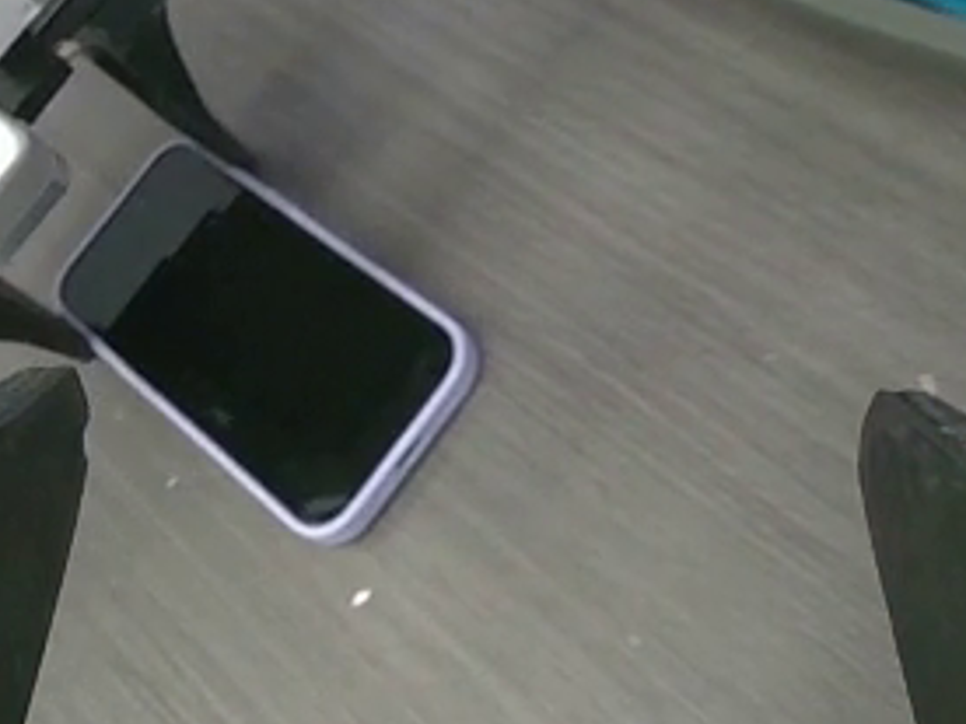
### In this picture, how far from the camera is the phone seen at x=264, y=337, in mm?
The depth is 421 mm.

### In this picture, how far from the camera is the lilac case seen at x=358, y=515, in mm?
The depth is 388 mm.

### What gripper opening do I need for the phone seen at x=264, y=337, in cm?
7.5 cm

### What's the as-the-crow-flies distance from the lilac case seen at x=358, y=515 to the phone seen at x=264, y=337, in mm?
approx 67 mm

